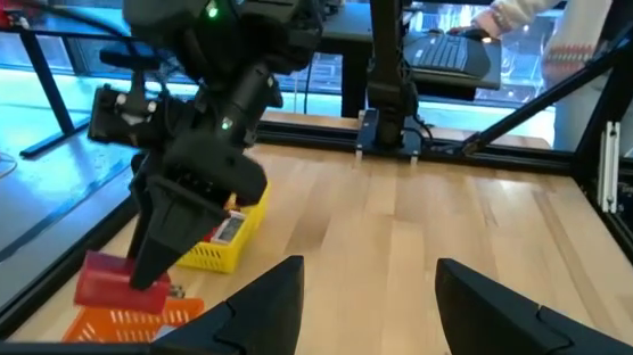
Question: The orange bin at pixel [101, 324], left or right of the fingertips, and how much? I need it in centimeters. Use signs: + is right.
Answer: -23.7

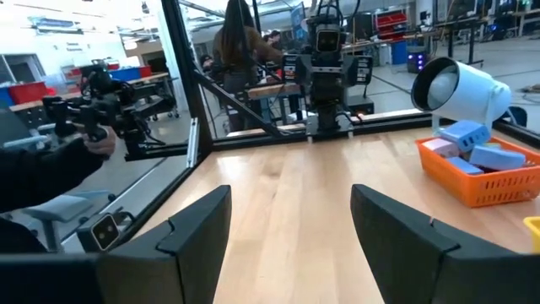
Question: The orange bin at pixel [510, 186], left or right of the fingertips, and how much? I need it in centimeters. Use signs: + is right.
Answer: 30.7

